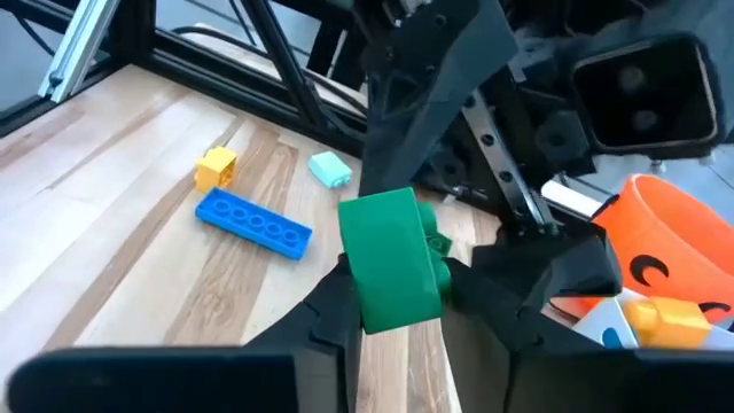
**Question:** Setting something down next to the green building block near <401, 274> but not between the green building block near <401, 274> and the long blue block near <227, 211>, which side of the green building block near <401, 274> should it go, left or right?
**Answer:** Right.

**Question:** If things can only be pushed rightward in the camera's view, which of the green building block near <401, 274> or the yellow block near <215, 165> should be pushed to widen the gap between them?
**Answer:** The green building block.

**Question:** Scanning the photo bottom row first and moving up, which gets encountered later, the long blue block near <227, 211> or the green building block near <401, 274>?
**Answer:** The long blue block.

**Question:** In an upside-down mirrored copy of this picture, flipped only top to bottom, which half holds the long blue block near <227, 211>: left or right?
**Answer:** Left.

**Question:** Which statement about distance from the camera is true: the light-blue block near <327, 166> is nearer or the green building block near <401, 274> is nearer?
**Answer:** The green building block is nearer.

